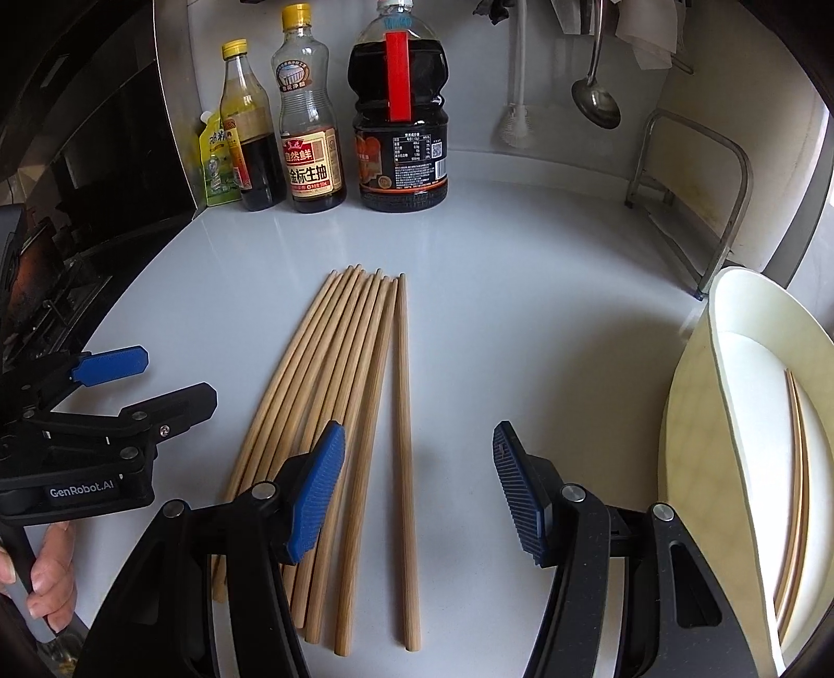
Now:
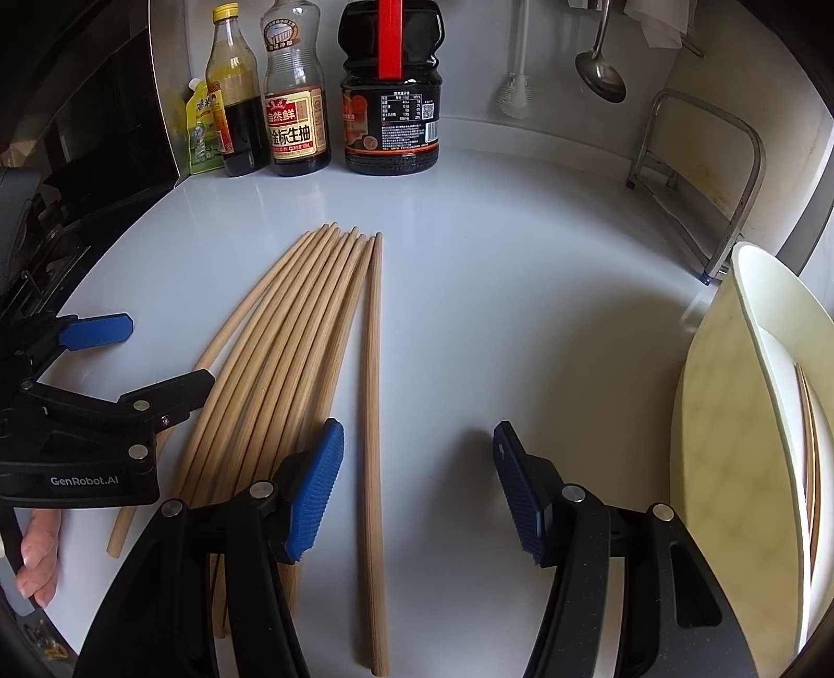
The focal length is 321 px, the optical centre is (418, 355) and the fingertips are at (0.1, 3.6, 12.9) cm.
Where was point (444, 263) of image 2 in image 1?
[460, 298]
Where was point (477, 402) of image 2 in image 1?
[492, 421]
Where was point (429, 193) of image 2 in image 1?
[442, 227]
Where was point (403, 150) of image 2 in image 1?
[415, 188]
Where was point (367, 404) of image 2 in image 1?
[402, 432]
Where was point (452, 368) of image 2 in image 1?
[470, 394]
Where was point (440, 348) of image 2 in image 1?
[459, 378]
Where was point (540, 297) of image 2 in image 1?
[546, 324]
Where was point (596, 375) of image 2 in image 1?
[594, 394]
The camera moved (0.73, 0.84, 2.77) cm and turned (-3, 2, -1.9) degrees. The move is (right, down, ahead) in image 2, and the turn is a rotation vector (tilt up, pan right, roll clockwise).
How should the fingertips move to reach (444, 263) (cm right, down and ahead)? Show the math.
In image 1: (460, 298)
Lens distortion: too large to triangulate
Estimated depth ≈ 19.6 cm
Right of the camera ≈ 1.6 cm
Down from the camera ≈ -5.8 cm
From the fingertips = (right, down, depth) - fingertips = (1.6, -5.8, 19.6) - (0.1, 3.6, 12.9) = (1.5, -9.4, 6.7) cm
If I closed now, would that point be between the fingertips? no
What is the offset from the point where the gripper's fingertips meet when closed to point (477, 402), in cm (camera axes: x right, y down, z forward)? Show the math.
In image 1: (492, 421)
Lens distortion: small
With the camera's turn undone = (492, 421) rotated by (3, -2, 1.9) degrees = (478, 405)
Disparity in y = 405 - 402 = 3 px, too small to triangulate
Estimated depth ≈ 13.8 cm
Right of the camera = (x - centre x) · depth / focal length = (477 - 418) · 13.8 / 321 = 2.5 cm
Down from the camera = (y - centre y) · depth / focal length = (402 - 355) · 13.8 / 321 = 2.0 cm
From the fingertips = (right, down, depth) - fingertips = (2.5, 2.0, 13.8) - (0.1, 3.6, 12.9) = (2.4, -1.6, 0.9) cm
If I closed now, would that point be between the fingertips? maybe
